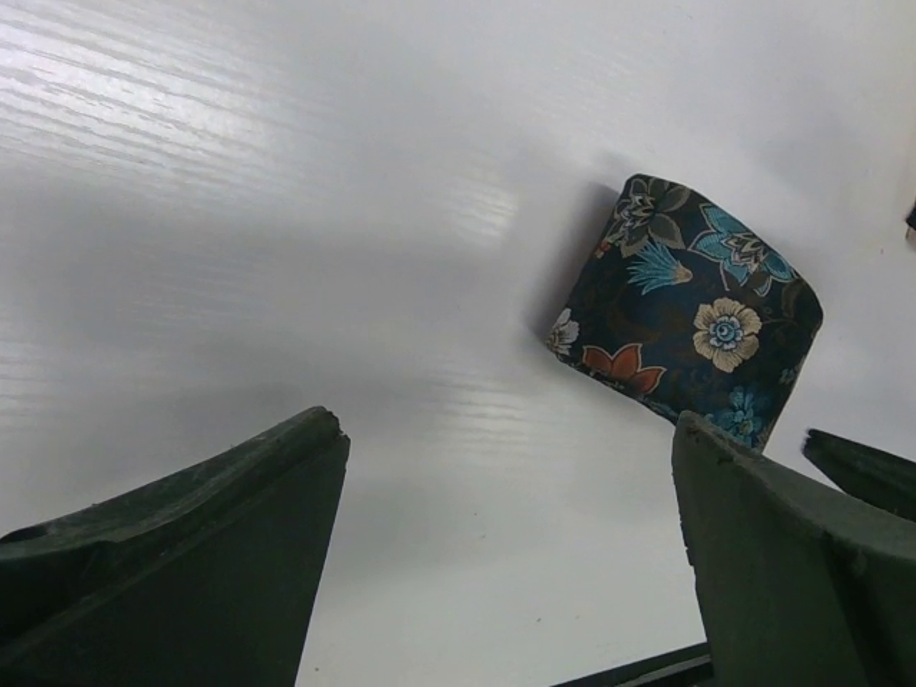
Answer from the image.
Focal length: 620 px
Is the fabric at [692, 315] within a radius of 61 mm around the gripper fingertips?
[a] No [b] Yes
a
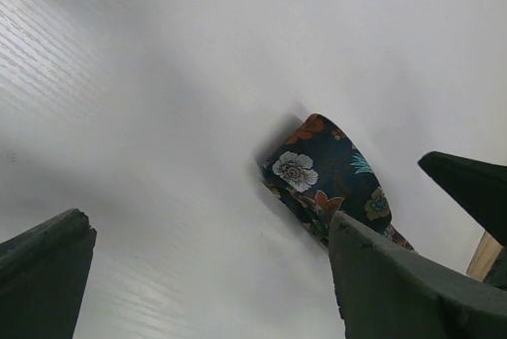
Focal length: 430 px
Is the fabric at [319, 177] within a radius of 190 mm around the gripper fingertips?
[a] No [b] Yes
b
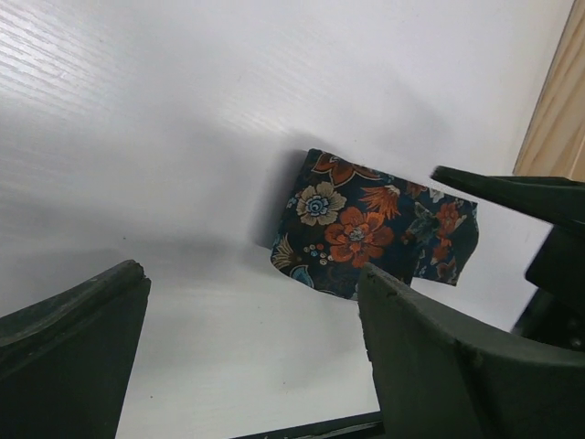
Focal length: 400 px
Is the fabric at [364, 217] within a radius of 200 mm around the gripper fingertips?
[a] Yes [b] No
a
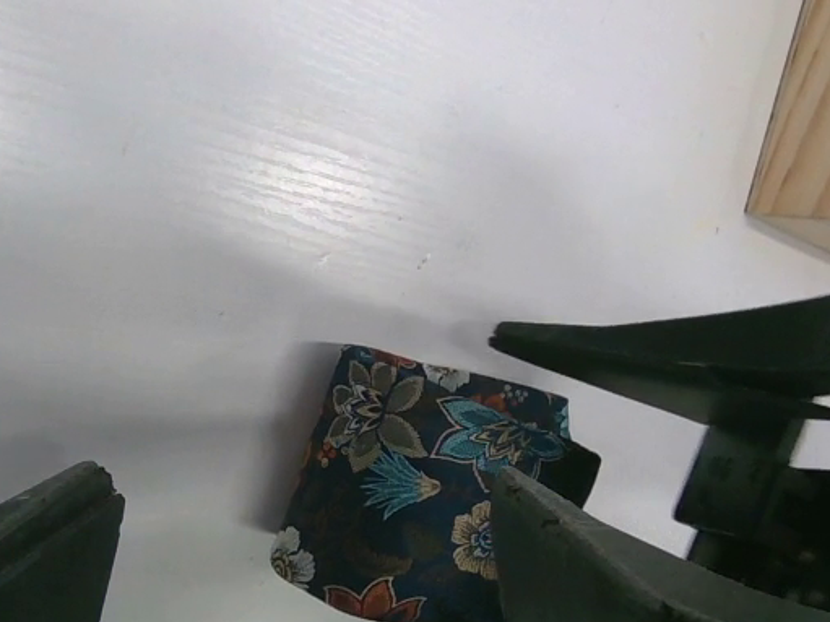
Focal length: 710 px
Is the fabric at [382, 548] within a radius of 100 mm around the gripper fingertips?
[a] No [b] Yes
b
